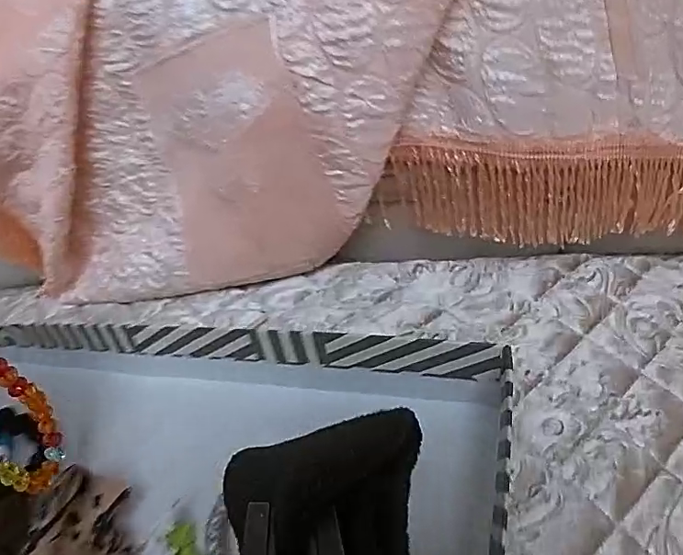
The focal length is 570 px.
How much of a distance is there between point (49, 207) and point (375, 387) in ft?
0.805

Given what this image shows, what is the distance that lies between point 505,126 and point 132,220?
0.228m

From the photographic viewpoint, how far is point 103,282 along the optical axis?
359 millimetres

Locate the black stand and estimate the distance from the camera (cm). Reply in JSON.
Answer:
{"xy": [328, 461], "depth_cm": 12.3}

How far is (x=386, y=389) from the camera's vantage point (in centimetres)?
24.3

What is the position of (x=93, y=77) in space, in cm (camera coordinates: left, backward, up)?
(14.1, -30.0, 12.4)

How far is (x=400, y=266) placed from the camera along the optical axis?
323 mm

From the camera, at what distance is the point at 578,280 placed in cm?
28.6

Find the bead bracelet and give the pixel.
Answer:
(16, 406)

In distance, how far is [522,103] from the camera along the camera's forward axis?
0.240 meters

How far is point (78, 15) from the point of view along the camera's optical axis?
0.889 feet

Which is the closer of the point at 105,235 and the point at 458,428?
the point at 458,428

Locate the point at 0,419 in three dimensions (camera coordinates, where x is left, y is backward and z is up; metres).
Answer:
(0.185, -0.261, -0.072)

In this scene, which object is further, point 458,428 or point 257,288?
point 257,288

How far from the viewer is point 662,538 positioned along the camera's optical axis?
0.171 metres

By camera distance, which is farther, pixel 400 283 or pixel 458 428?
pixel 400 283

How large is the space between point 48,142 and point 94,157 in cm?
3.2

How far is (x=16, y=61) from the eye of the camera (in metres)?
0.275

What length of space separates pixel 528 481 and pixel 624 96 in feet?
0.577
